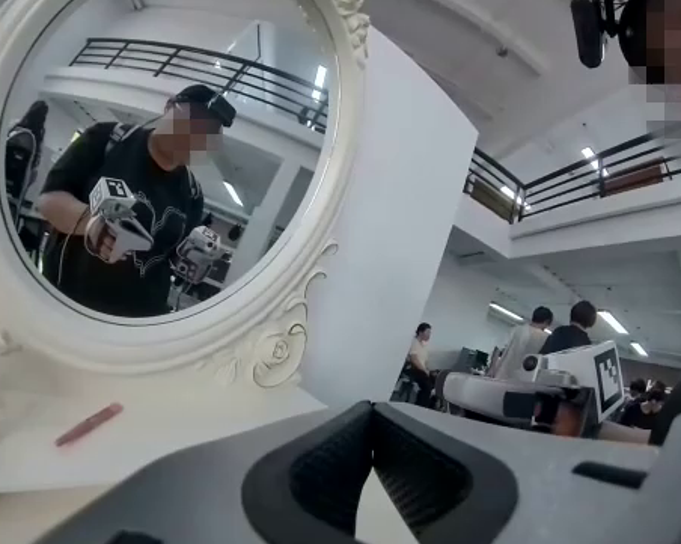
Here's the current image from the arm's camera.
additional distance the spot at (431,133) beyond the spot at (341,386) = 12.9 cm
front-most of the spot at (559,234), the spot at (329,386) = the spot at (329,386)
the spot at (493,256) depth (from camera) = 281.5 cm
farther item, the spot at (457,440) vs the spot at (253,351) = the spot at (253,351)
